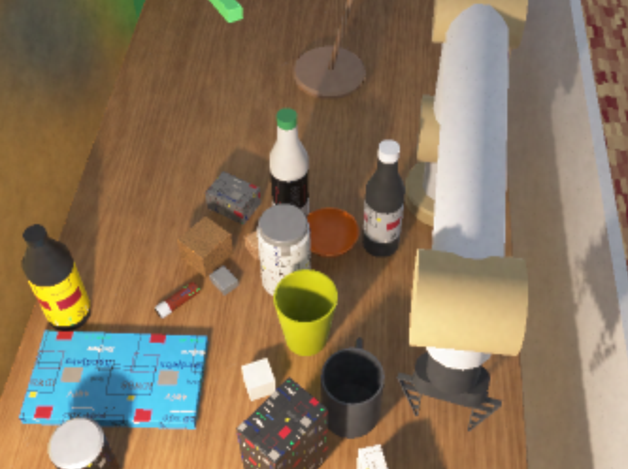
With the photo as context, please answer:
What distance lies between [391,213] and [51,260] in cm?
48.7

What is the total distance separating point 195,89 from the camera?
1.587 meters

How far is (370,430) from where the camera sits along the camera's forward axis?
1176 mm

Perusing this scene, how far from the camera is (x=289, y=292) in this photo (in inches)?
48.14

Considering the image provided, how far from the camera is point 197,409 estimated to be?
1194 millimetres

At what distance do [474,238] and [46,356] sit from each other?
67.3cm

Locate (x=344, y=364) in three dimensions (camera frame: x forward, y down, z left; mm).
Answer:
(1170, 179, -42)

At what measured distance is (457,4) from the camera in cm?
103.2

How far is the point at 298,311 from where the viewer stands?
126.5 cm

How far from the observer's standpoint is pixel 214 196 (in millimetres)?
1376

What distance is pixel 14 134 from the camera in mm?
1569

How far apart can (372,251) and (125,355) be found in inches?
16.08

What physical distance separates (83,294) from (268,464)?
418 millimetres

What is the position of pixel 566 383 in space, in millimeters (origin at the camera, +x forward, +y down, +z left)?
(1427, 253, -431)

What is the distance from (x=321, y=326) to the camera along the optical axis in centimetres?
117.4

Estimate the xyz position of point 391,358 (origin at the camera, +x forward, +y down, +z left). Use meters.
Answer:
(1.246, 0.183, -0.115)

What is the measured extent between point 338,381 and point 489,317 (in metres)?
0.403
